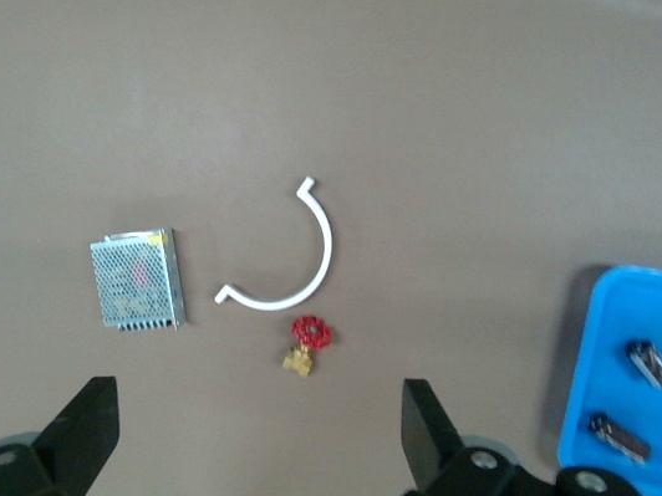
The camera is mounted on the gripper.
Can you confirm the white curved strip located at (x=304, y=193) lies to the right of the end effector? yep
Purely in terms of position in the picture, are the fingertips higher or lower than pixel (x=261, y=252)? lower
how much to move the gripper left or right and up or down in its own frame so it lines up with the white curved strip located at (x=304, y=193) 2.7 cm to the right, then 6.1 cm up
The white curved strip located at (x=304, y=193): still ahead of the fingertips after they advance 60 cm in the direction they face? nope
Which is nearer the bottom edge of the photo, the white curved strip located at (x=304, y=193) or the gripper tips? the gripper tips
